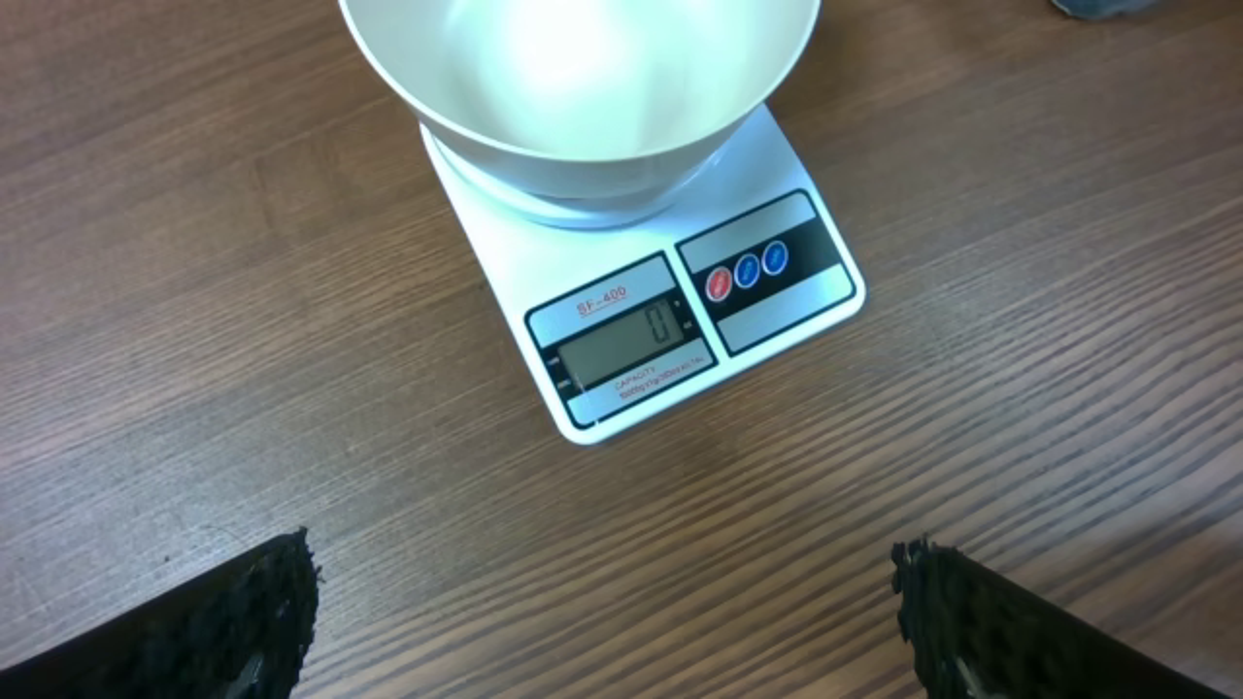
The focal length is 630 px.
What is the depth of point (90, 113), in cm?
29.9
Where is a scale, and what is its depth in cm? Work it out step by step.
Location: (657, 299)
Opposite edges: (495, 293), (793, 151)
Span in the image = √((793 − 495)² + (293 − 151)²) = 330 px
True span ≈ 15.0 cm
Distance = focal length × true span ÷ span in the image = 630 × 15.0 ÷ 330 = 28.6 cm
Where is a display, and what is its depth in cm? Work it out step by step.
Location: (614, 346)
Opposite edges: (567, 368), (673, 319)
Span in the image = √((673 − 567)² + (368 − 319)²) = 117 px
True span ≈ 5.0 cm
Distance = focal length × true span ÷ span in the image = 630 × 5.0 ÷ 117 = 26.9 cm
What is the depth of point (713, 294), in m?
0.276
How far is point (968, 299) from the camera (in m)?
0.304
